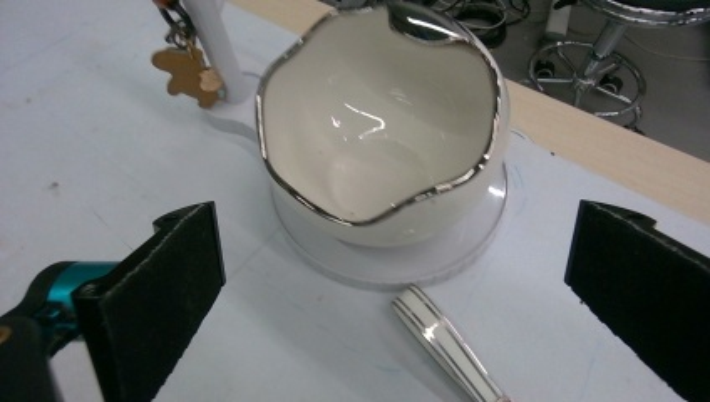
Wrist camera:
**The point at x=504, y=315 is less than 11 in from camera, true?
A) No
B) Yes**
B

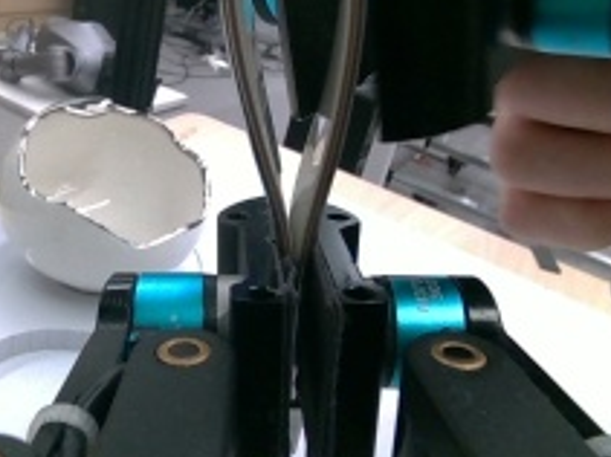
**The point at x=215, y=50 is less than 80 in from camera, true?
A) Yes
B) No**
B

